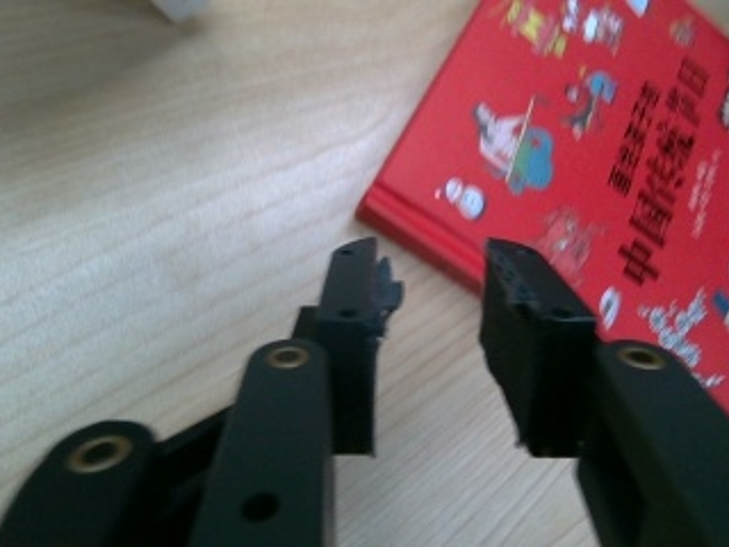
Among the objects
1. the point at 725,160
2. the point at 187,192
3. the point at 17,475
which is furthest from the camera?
the point at 725,160

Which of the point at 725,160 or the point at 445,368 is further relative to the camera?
the point at 725,160

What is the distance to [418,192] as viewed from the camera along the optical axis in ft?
0.468

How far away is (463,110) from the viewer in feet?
0.508

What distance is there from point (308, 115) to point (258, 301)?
59 millimetres

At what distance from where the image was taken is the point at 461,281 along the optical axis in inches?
5.81

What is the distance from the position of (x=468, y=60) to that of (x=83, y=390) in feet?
0.477

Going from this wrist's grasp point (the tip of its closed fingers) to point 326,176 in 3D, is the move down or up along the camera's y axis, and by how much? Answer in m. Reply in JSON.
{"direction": "up", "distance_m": 0.030}

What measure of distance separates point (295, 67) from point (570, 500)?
0.156m

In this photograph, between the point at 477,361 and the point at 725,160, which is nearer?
the point at 477,361

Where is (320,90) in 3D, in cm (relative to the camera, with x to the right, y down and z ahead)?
(-1.4, -5.7, 15.3)

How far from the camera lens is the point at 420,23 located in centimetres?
17.2

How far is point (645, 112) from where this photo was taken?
0.184m

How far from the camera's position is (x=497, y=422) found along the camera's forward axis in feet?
0.477

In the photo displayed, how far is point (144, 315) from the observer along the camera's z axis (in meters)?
0.122

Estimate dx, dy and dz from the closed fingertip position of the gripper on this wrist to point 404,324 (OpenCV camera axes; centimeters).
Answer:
(-0.2, 1.3, 3.2)

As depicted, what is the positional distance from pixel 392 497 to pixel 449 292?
2.36 inches

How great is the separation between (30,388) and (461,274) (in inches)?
4.34

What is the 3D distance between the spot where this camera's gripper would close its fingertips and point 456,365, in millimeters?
45

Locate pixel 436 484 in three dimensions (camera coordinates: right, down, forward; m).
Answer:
(0.020, 0.058, 0.135)

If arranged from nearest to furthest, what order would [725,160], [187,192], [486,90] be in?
[187,192]
[486,90]
[725,160]

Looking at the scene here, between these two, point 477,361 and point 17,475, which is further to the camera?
point 477,361

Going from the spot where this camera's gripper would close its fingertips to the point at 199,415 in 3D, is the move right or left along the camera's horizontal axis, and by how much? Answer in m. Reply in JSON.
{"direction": "left", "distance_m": 0.054}

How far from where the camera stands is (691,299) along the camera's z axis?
0.168 meters

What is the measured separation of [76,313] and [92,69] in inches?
2.56

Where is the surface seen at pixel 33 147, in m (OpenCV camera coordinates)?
(-0.081, -0.031, 0.123)

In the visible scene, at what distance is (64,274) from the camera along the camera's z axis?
119 mm
